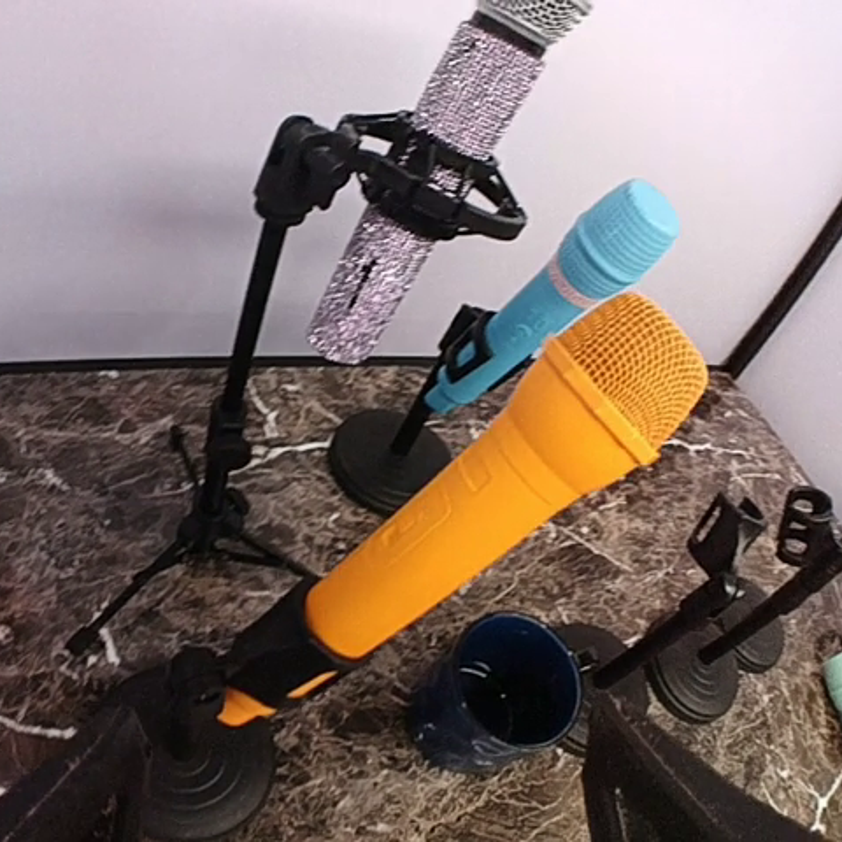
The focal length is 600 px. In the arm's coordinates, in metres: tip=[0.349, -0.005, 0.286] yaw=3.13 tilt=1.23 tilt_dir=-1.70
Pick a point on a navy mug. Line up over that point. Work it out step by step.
Navy mug: at (497, 700)
Spot straight below the gripper: below the image
Offset right in the image ≈ 0.179 m
Offset up in the image ≈ 0.111 m
Image right, in the arm's axes = (cos(yaw), sin(yaw)) = (cos(3.13), sin(3.13)) = (-1.000, 0.012)
Image up, in the arm's axes = (-sin(yaw), cos(yaw)) = (-0.012, -1.000)
Move = offset right * image right + offset up * image up = 0.179 * (-1.000, 0.012) + 0.111 * (-0.012, -1.000) = (-0.180, -0.109) m
New position = tip + move = (0.349, -0.005) + (-0.180, -0.109) = (0.169, -0.114) m
Length of the move = sqrt((-0.180)^2 + (-0.109)^2) = 0.210 m
Lined up before the move (within 0.02 m)? 0.210 >= 0.02, so no
